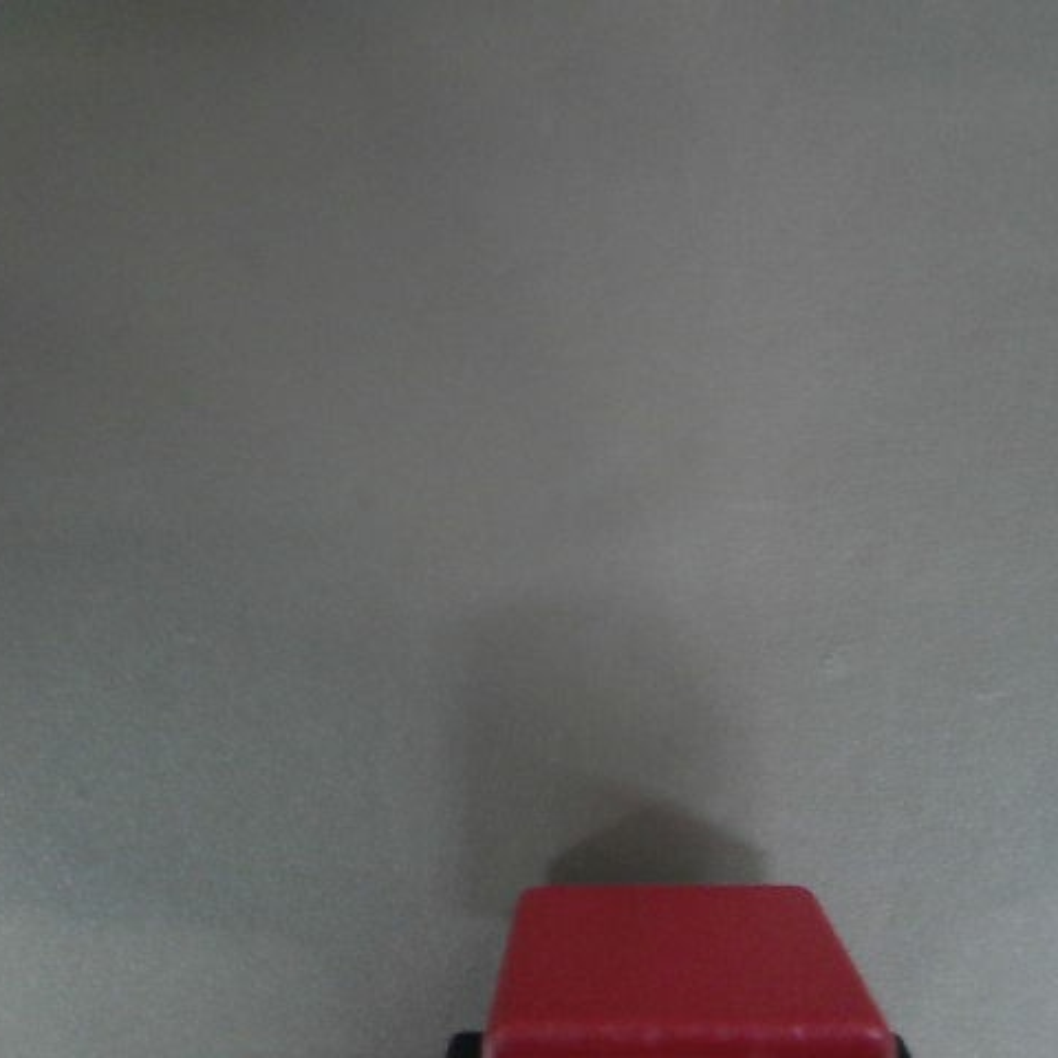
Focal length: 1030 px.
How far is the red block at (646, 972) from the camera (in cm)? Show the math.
Real span ≈ 4.5 cm
Endpoints: (501, 972), (856, 972)
Span in pixels = 856 - 501 = 355 px
Distance = focal length × real span / span in pixels = 1030 × 4.5 / 355 = 13.1 cm
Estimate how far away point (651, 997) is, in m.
0.122
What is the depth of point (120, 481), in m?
0.171
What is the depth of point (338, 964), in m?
0.175
